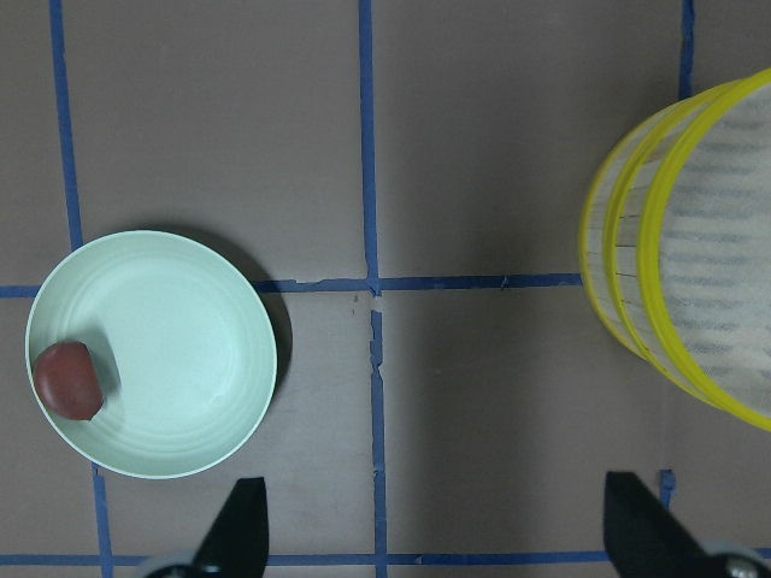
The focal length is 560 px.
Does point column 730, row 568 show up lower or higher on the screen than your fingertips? Lower
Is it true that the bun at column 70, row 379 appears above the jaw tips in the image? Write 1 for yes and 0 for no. 1
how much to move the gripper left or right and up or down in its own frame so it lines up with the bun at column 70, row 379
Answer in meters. Left by 0.260 m / down by 0.041 m
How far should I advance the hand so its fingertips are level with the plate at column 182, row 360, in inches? 11.8 in
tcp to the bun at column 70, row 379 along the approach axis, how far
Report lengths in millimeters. 265 mm
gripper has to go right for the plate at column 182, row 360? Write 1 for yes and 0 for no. 0
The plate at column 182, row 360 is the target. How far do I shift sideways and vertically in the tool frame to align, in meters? Left by 0.186 m / down by 0.035 m
